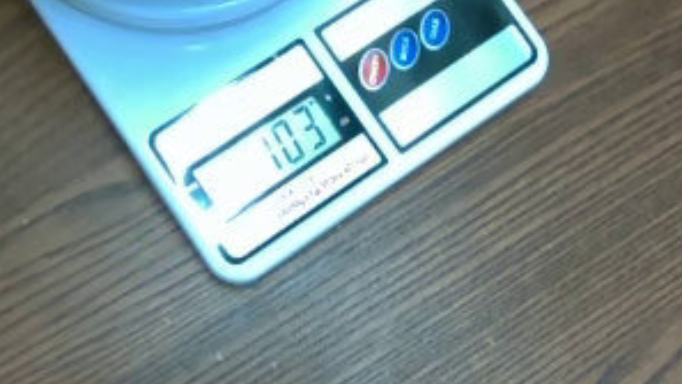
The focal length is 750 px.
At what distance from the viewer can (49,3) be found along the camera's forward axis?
265 millimetres

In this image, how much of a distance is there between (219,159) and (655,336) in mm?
171

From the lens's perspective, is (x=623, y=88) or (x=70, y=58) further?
(x=623, y=88)

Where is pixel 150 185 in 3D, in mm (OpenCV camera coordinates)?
(-72, -3, 276)

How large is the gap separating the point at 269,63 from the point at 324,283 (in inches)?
3.25

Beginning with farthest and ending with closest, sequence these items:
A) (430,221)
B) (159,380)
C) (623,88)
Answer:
(623,88) → (430,221) → (159,380)

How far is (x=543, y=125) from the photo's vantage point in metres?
0.30

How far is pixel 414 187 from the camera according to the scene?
287 mm

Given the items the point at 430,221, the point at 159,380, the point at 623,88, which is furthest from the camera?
the point at 623,88

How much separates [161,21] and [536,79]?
140 millimetres

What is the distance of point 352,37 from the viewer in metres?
0.28

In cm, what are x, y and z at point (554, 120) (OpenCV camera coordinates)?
(8.3, -2.8, 30.0)

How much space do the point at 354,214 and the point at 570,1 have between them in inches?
5.05

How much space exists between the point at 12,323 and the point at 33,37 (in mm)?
112

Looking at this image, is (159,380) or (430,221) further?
(430,221)

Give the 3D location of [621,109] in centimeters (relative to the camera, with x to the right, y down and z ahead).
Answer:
(10.9, -3.3, 30.4)

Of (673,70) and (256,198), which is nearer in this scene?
(256,198)

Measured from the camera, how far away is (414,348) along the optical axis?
0.27 m

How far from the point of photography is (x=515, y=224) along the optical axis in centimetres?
28.7

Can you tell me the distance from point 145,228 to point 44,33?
0.296ft

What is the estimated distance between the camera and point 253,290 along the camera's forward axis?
0.886 feet

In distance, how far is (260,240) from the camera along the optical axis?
10.19 inches

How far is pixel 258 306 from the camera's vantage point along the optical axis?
10.59 inches
